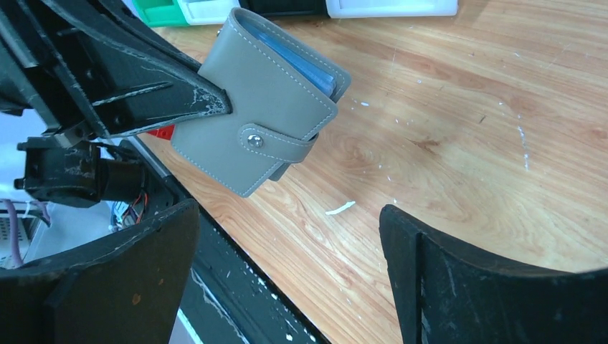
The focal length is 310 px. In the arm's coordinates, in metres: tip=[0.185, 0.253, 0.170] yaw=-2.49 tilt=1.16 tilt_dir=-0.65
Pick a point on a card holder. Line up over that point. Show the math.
Card holder: at (284, 84)
Where the gripper would land: (387, 219)
Offset right in the image ≈ -0.004 m
Offset up in the image ≈ 0.067 m
Image right, in the arm's axes = (cos(yaw), sin(yaw)) = (cos(-2.49), sin(-2.49)) = (-0.795, -0.606)
Image up, in the arm's axes = (-sin(yaw), cos(yaw)) = (0.606, -0.795)
Move = offset right × image right + offset up × image up = -0.004 × (-0.795, -0.606) + 0.067 × (0.606, -0.795) = (0.044, -0.051) m
Goal = tip + move = (0.185, 0.253) + (0.044, -0.051) = (0.229, 0.202) m
Length of the move = √(0.044² + (-0.051)²) = 0.067 m
Lined up already (within 0.02 m)? 0.067 ≥ 0.02, so no
